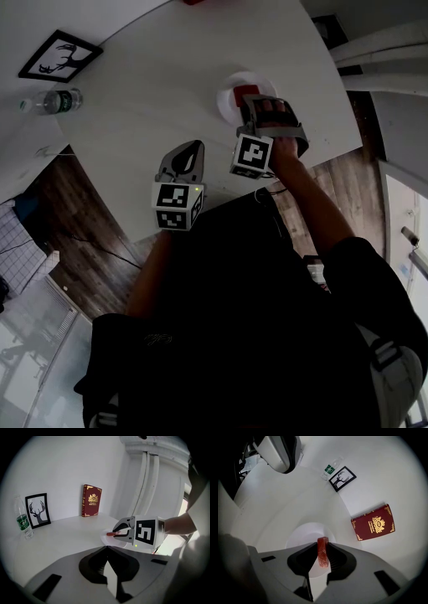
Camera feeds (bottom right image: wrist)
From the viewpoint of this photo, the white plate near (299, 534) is 114 millimetres away.
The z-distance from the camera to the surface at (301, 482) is 196 millimetres.
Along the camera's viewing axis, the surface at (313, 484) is 242 millimetres out.
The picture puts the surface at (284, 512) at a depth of 115 millimetres.
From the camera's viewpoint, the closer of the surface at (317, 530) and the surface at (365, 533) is the surface at (317, 530).
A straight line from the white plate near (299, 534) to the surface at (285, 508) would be 88 millimetres long.
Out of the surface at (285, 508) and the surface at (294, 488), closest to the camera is the surface at (285, 508).
